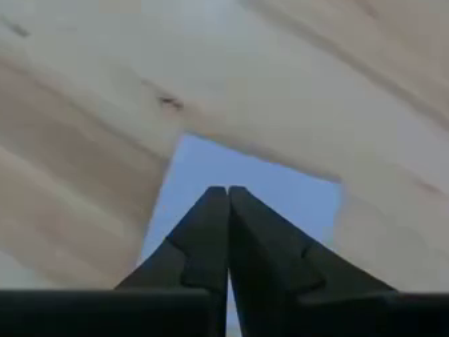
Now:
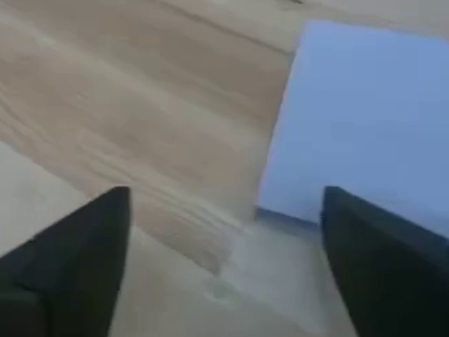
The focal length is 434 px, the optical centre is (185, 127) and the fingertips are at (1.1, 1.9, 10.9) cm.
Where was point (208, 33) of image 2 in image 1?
[102, 135]
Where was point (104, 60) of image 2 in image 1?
[20, 155]
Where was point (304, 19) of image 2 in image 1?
[181, 130]
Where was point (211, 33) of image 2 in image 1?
[105, 135]
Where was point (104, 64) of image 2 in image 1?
[20, 158]
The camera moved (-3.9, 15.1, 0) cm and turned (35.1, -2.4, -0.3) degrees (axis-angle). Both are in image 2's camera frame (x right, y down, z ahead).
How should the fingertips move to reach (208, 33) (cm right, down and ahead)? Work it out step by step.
Same point in image 1: (102, 135)
Lens distortion: small
Without the rotation = (102, 135) rotated by (-35.1, 2.4, 0.3) degrees = (103, 442)
Disparity in y = 442 - 33 = 409 px
Pixels from centre = 442 - 127 = 315 px
Depth = (focal length * move down - pixels from centre * move ahead) / disparity = (434 * 15.1 - 315 * 0) / 409 = (6553.4 - 0) / 409 = 6553.4 / 409 = 16.0 cm
Right of the camera = (x - centre x) * depth / focal length = (208 - 185) * 16.0 / 434 = 0.8 cm
Down from the camera = (y - centre y) * depth / focal length = (33 - 127) * 16.0 / 434 = -3.5 cm
Offset = (right, down, depth) - fingertips = (0.8, -3.5, 16.0) - (1.1, 1.9, 10.9) = (-0.3, -5.4, 5.1) cm
Between the fingers? no
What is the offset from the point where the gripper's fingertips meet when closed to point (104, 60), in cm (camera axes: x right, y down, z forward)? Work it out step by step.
Same point in image 1: (20, 155)
Lens distortion: small
Without the rotation = (20, 155) rotated by (-35.1, 2.4, 0.3) degrees = (-2, 471)
Disparity in y = 471 - 60 = 411 px
Pixels from centre = 471 - 127 = 344 px
Depth = (focal length * move down - pixels from centre * move ahead) / disparity = (434 * 15.1 - 344 * 0) / 411 = (6553.4 - 0) / 411 = 6553.4 / 411 = 15.9 cm
Right of the camera = (x - centre x) * depth / focal length = (104 - 185) * 15.9 / 434 = -3.0 cm
Down from the camera = (y - centre y) * depth / focal length = (60 - 127) * 15.9 / 434 = -2.5 cm
Offset = (right, down, depth) - fingertips = (-3.0, -2.5, 15.9) - (1.1, 1.9, 10.9) = (-4.1, -4.4, 5.0) cm
Between the fingers? no
